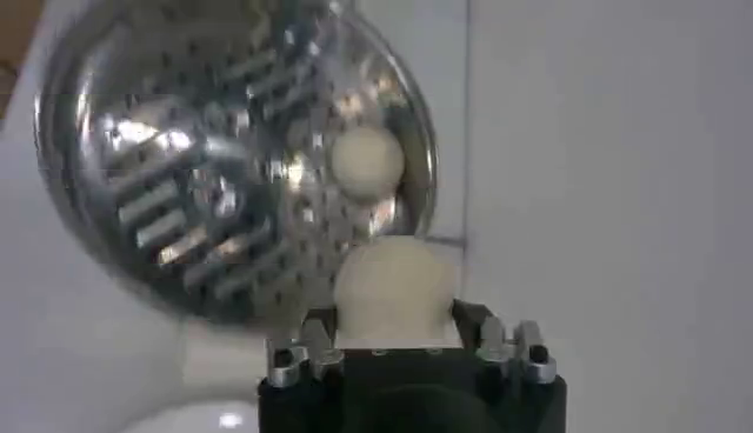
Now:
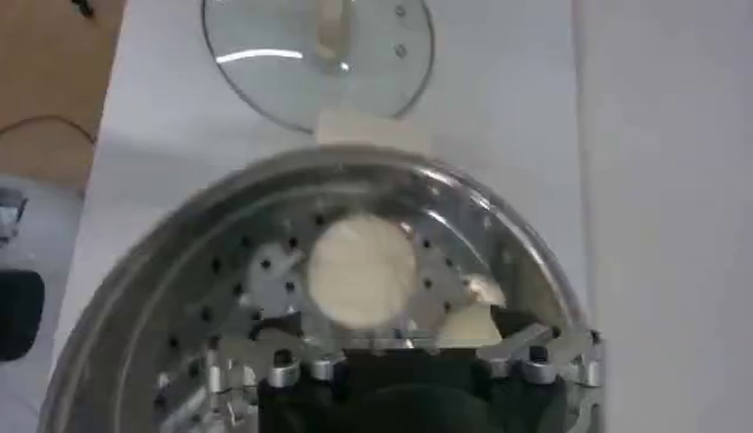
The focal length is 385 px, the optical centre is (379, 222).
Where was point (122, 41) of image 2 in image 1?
out of view
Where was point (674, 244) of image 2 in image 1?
[511, 135]
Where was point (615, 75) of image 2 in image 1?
[486, 25]
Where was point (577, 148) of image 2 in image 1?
[454, 73]
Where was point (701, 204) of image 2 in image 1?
[527, 103]
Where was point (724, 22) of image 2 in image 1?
out of view
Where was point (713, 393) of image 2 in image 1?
[523, 227]
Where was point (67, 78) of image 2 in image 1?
out of view
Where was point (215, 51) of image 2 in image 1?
out of view
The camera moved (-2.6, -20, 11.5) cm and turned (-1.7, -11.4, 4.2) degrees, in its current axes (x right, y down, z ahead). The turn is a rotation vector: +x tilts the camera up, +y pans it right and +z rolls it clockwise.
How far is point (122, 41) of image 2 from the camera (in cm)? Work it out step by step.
Match in image 1: out of view, so can't triangulate
Depth ~ 41.9 cm
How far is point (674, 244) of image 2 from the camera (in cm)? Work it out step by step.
Match in image 1: (511, 135)
Lens distortion: small
Without the rotation = (511, 135) rotated by (1.7, 11.4, -4.2) degrees = (597, 101)
Parallax in y = 101 - 244 = -143 px
Pixels from centre = 101 - 222 = -121 px
Depth = (focal length * move down - pixels from centre * move ahead) / parallax = (385 * (-20) - (-121) * 11.5) / (-143) = (-7700 - (-1391.5)) / (-143) = -6308.5 / (-143) = 44.1 cm
